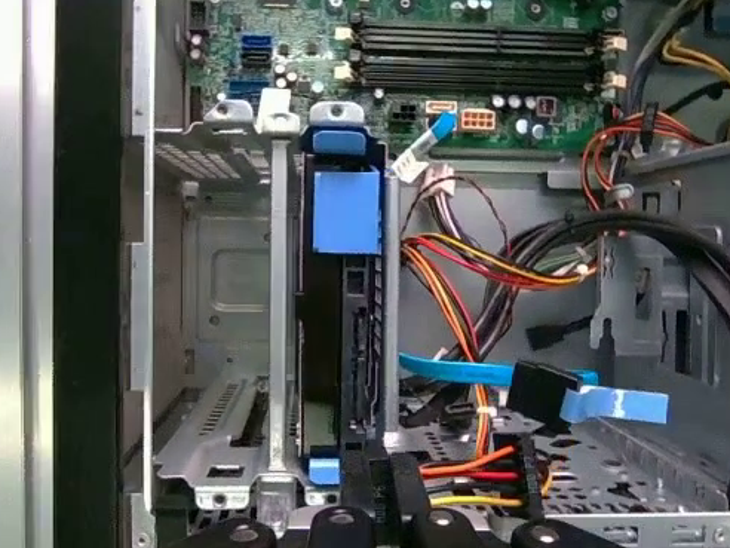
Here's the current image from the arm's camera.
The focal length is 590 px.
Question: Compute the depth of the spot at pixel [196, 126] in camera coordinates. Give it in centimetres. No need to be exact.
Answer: about 19 cm

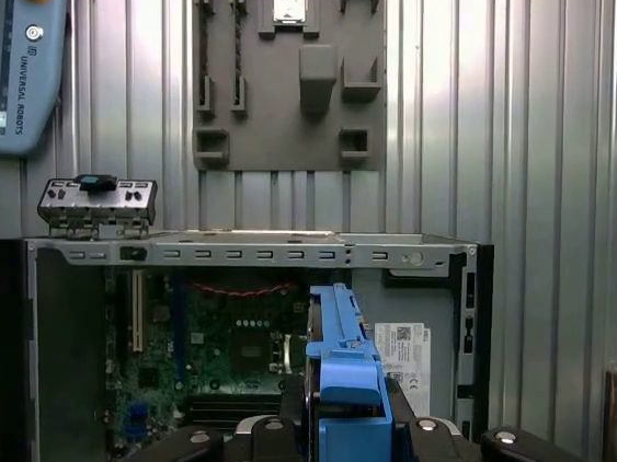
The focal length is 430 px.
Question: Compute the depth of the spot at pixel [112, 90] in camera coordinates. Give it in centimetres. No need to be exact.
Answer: about 48 cm

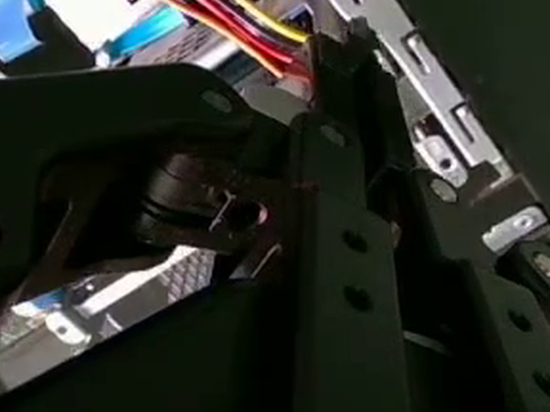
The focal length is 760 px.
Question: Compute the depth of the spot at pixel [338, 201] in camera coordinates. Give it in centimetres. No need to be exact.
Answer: about 10 cm

